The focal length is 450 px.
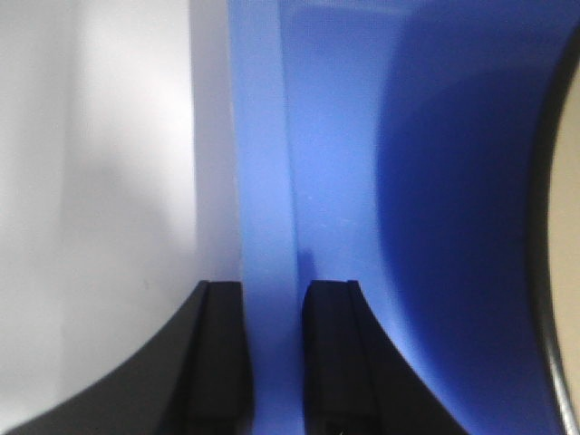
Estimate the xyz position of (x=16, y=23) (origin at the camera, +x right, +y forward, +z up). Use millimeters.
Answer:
(-85, 145, 57)

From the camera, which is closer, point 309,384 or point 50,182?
point 309,384

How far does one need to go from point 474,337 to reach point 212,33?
0.14m

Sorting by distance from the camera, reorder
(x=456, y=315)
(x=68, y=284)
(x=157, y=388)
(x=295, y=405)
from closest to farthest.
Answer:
(x=157, y=388) → (x=295, y=405) → (x=68, y=284) → (x=456, y=315)

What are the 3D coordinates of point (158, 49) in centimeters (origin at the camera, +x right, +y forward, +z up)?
(-4.3, 15.8, 5.3)

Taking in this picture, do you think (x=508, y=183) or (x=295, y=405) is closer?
(x=295, y=405)

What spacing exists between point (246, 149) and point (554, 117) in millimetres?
72

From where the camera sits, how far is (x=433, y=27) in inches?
7.06

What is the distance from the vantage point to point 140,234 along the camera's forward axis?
0.463ft

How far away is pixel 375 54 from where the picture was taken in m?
0.17

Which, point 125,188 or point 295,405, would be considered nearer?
point 295,405

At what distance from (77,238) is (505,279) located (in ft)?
0.49

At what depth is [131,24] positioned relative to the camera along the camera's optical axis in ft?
0.53

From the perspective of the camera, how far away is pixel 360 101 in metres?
0.16

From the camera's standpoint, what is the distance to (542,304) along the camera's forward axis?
3.67 inches

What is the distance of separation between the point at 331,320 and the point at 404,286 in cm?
6.2

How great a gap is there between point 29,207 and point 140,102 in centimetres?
4.8

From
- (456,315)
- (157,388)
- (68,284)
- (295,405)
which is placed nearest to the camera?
(157,388)

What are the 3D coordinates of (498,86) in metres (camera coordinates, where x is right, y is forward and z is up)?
(0.085, 0.176, 0.044)

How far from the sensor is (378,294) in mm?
141

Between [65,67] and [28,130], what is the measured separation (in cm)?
2.5

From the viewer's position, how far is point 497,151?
17.0cm

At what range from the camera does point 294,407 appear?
97mm
